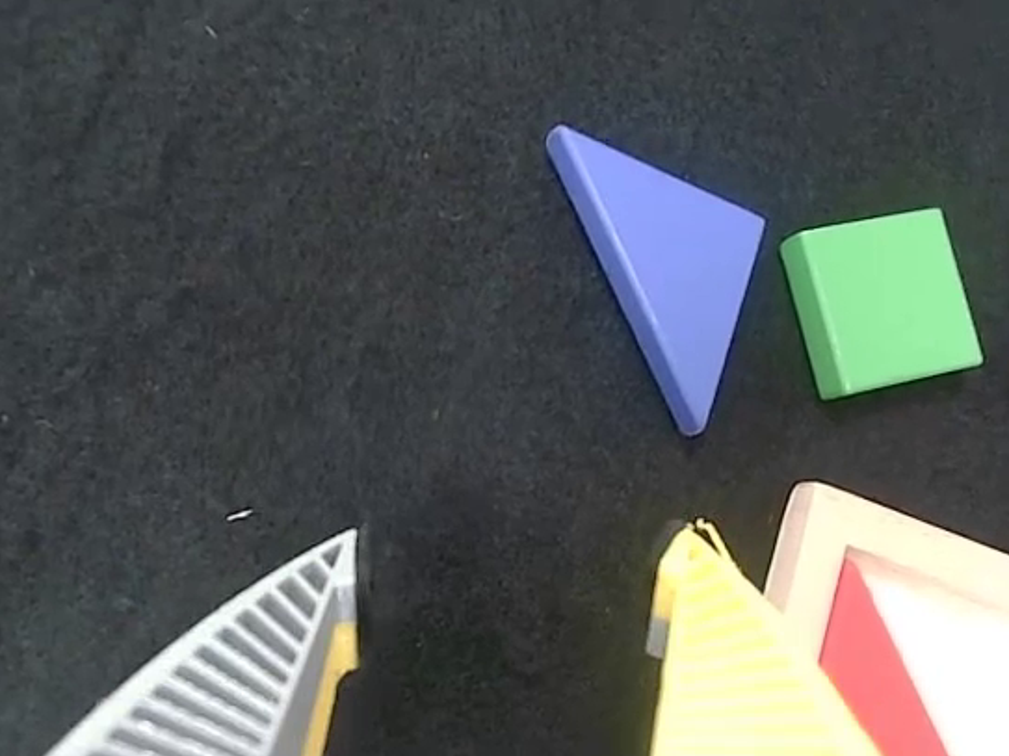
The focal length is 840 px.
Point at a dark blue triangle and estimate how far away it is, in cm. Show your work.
Pixel: (669, 272)
Endpoints: (611, 287), (760, 216)
Size in pixels = √((760 - 611)² + (287 - 216)²) = 165 px
Physical size ≈ 3.5 cm
Depth = focal length · physical size / size in pixels = 840 · 3.5 / 165 = 17.8 cm
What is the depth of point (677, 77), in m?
0.180
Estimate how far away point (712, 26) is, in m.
0.183
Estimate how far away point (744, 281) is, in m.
0.172
